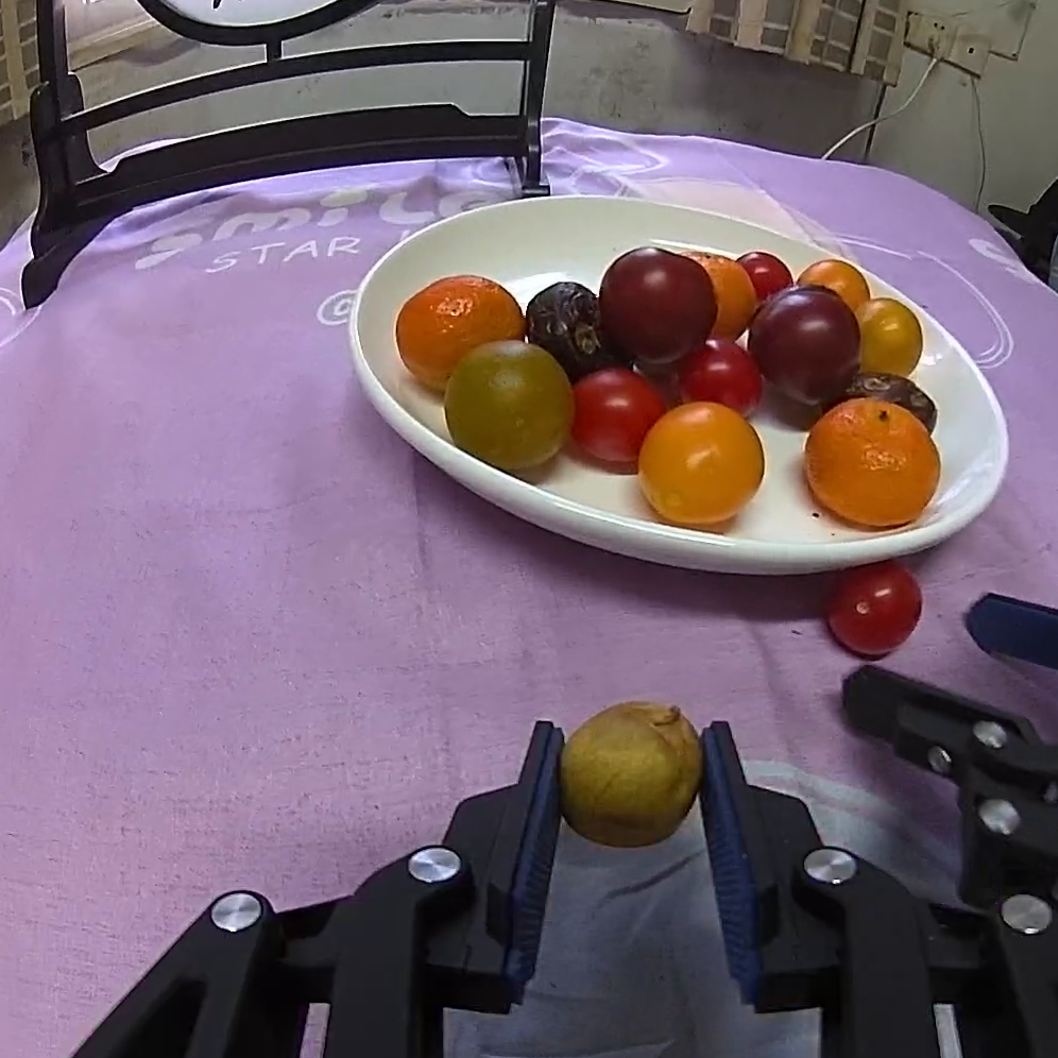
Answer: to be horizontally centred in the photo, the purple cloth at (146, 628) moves right.
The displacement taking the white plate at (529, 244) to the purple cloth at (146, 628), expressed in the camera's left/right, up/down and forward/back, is 91 mm left, 176 mm down and 132 mm back.
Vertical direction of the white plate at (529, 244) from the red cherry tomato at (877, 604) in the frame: up
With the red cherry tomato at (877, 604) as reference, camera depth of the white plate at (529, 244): farther.
